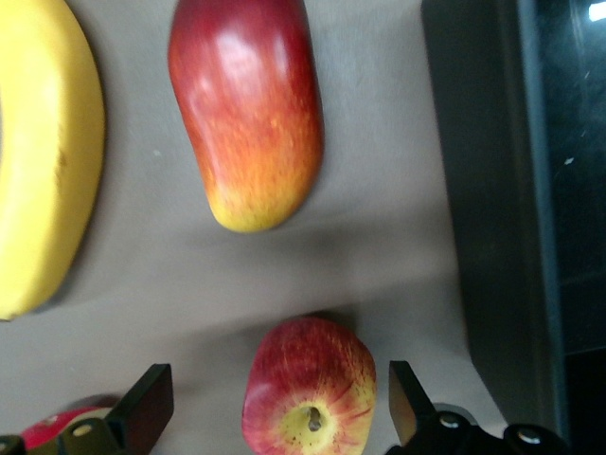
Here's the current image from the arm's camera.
If the banana were pushed to the right in the image, would it end up nearer the photo's centre?
=> yes
Pulling the banana toward the side edge of the photo it's closest to: right or left?
=> left
If the screen darkens row by row starting at the bottom, which of the banana or the apple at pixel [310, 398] goes dark first?
=> the apple
